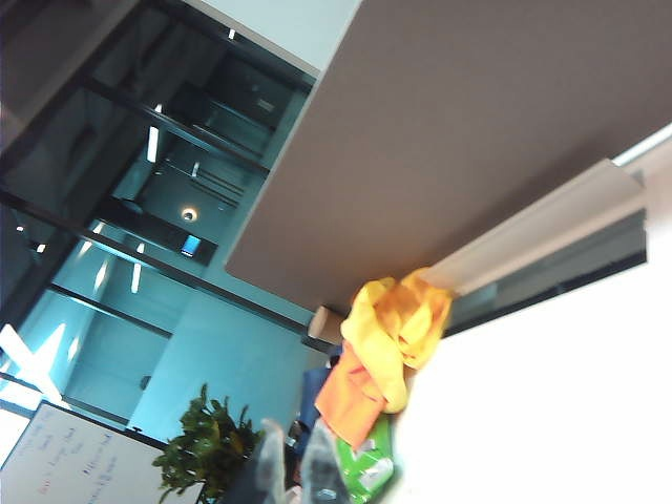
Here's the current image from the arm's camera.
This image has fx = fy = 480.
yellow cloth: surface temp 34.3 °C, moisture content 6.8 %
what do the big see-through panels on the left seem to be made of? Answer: Glass, by the look of it
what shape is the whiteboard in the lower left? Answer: It looks like a flat rectangle, tilted in the view and cut off by the frame.
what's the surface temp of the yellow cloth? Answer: 34.3 °C
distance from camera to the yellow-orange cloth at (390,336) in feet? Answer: 2.6 feet
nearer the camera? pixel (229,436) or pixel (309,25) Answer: pixel (229,436)
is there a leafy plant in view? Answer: Yes, near the bottom left
